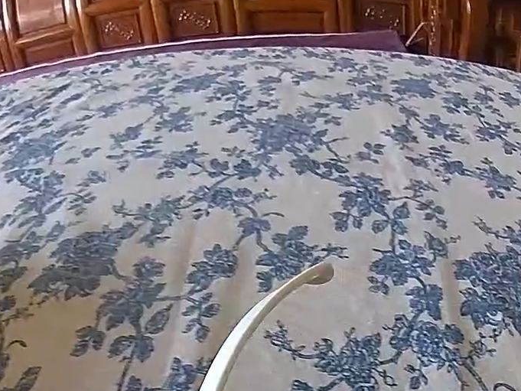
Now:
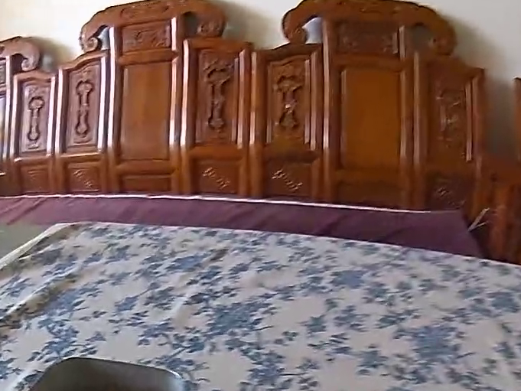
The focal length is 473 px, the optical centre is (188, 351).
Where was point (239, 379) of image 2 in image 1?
[3, 213]
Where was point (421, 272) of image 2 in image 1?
[302, 66]
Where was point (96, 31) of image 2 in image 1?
out of view
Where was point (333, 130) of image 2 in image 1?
out of view
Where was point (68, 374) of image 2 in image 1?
out of view
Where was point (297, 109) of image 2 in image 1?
out of view
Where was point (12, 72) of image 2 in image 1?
out of view
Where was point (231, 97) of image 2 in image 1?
out of view
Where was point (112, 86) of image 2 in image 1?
out of view
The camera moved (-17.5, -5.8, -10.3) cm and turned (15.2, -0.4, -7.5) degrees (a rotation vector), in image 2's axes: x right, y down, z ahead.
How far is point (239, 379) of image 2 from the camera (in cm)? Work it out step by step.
Match in image 1: (3, 213)
Lens distortion: too large to triangulate
Depth ≈ 44.4 cm
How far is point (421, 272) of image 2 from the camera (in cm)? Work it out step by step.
Match in image 1: (302, 66)
Lens distortion: too large to triangulate
Depth ≈ 62.1 cm
